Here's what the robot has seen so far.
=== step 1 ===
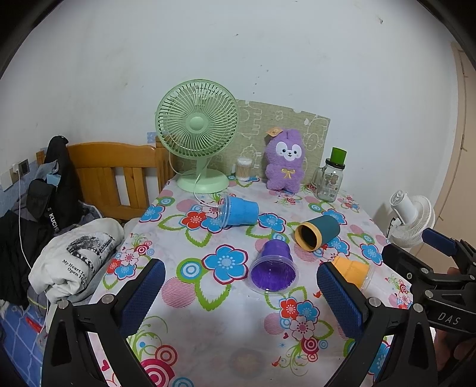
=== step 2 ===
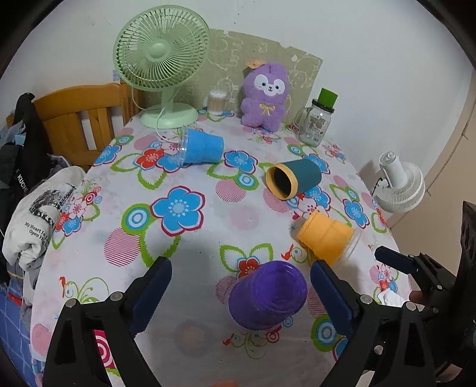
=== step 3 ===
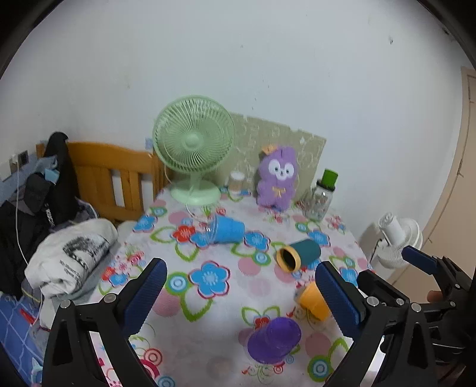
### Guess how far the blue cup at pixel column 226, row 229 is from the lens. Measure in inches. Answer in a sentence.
From the viewpoint of this photo, the blue cup at pixel column 226, row 229 is 16.3 inches away.

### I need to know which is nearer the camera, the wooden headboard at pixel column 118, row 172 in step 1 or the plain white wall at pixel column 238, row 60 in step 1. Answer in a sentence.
Weighing the wooden headboard at pixel column 118, row 172 in step 1 against the plain white wall at pixel column 238, row 60 in step 1 for camera distance, the nearer is the plain white wall.

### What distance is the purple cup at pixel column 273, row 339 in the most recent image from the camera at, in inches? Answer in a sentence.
In camera coordinates, the purple cup at pixel column 273, row 339 in the most recent image has a depth of 7.4 inches.

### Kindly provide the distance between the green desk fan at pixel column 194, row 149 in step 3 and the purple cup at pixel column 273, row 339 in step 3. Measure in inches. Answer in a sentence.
Measured in 3D, the distance from the green desk fan at pixel column 194, row 149 in step 3 to the purple cup at pixel column 273, row 339 in step 3 is 16.9 inches.

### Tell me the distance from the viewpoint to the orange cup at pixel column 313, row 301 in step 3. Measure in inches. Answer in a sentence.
The estimated depth of the orange cup at pixel column 313, row 301 in step 3 from the camera is 11.5 inches.

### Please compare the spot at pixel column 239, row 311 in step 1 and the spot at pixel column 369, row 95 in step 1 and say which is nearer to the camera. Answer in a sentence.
Depth-wise, of the spot at pixel column 239, row 311 in step 1 and the spot at pixel column 369, row 95 in step 1, the nearer is the spot at pixel column 239, row 311 in step 1.

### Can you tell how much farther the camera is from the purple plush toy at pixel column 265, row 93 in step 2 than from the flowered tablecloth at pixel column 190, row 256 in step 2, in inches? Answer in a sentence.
The extra depth of the purple plush toy at pixel column 265, row 93 in step 2 over the flowered tablecloth at pixel column 190, row 256 in step 2 is 8.3 inches.

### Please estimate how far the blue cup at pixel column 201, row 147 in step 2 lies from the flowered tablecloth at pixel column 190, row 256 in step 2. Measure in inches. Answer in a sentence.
The segment joining the blue cup at pixel column 201, row 147 in step 2 and the flowered tablecloth at pixel column 190, row 256 in step 2 has a length of 7.4 inches.

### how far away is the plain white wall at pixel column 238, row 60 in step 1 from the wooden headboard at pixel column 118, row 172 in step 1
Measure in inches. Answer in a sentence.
A string stretched from the wooden headboard at pixel column 118, row 172 in step 1 to the plain white wall at pixel column 238, row 60 in step 1 would measure 25.7 inches.

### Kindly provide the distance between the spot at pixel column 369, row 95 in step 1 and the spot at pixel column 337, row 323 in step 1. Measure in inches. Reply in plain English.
Straight-line distance, the spot at pixel column 369, row 95 in step 1 to the spot at pixel column 337, row 323 in step 1: 31.9 inches.

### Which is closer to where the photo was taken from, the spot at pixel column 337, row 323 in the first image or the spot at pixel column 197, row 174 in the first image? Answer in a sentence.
Between the spot at pixel column 337, row 323 in the first image and the spot at pixel column 197, row 174 in the first image, the one that comes first in depth is the spot at pixel column 337, row 323 in the first image.

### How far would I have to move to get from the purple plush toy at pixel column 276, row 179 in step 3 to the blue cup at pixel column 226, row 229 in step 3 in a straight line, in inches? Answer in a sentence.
As the crow flies, the purple plush toy at pixel column 276, row 179 in step 3 to the blue cup at pixel column 226, row 229 in step 3 is 11.2 inches.

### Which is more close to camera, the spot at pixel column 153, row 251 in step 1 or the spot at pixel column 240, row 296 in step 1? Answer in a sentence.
Comparing the spot at pixel column 153, row 251 in step 1 and the spot at pixel column 240, row 296 in step 1, the smaller distance from the camera belongs to the spot at pixel column 240, row 296 in step 1.

